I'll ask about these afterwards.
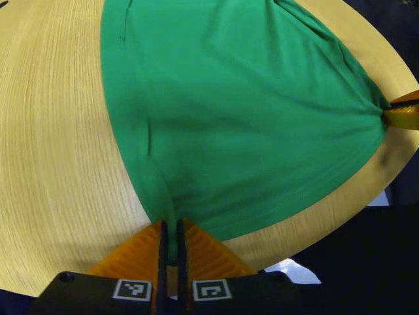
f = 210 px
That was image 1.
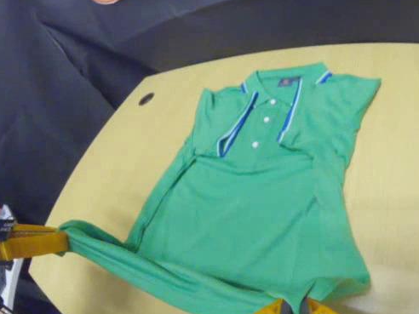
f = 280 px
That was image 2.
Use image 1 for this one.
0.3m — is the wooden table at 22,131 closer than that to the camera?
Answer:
yes
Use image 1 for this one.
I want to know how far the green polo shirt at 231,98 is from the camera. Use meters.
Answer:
0.167m
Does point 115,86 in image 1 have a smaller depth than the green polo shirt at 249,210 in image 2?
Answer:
yes
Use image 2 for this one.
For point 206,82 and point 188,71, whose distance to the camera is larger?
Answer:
point 188,71
